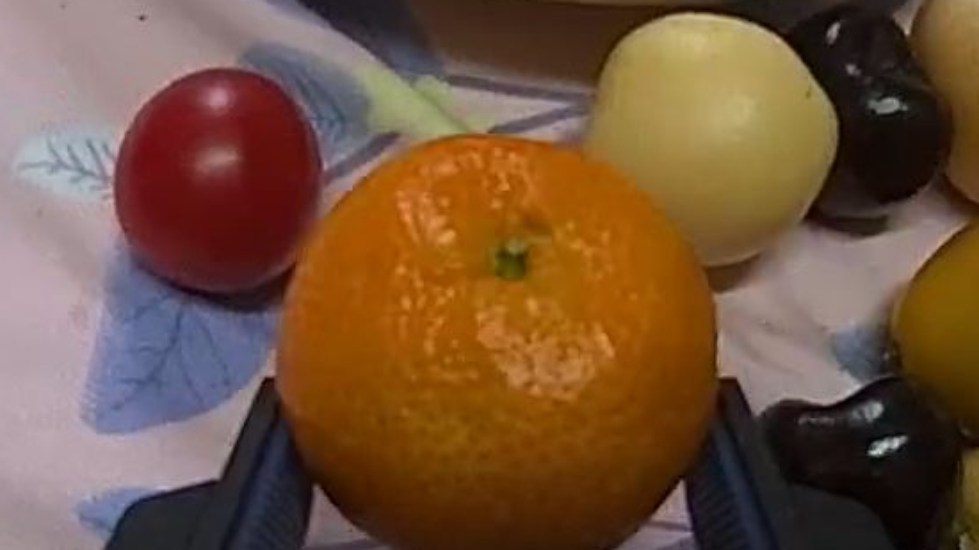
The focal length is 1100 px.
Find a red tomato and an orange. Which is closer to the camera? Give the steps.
Red tomato: at (212, 187), depth ≈ 14.5 cm
Orange: at (499, 324), depth ≈ 9.7 cm
Compare the depths: 9.7 < 14.5
Closer: orange
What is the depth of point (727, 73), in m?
0.16
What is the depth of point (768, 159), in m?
0.15
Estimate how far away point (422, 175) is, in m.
0.11
